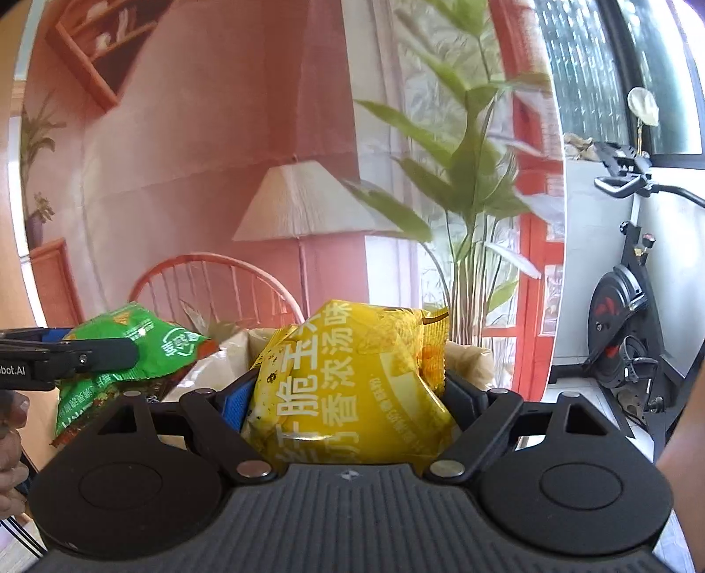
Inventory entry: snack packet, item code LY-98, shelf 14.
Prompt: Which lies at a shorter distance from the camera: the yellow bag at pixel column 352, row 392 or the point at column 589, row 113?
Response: The yellow bag at pixel column 352, row 392.

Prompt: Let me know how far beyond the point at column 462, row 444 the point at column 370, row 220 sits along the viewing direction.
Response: 45.5 cm.

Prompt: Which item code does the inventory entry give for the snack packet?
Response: The item code for the snack packet is LY-98.

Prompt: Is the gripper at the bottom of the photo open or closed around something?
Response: Closed around something

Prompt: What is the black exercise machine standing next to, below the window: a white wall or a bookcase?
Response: A white wall

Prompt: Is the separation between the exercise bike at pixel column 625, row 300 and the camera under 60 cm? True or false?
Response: False.

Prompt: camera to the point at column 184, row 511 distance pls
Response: 4.0 cm.

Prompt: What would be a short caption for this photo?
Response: Robot gripper holding a yellow snack bag

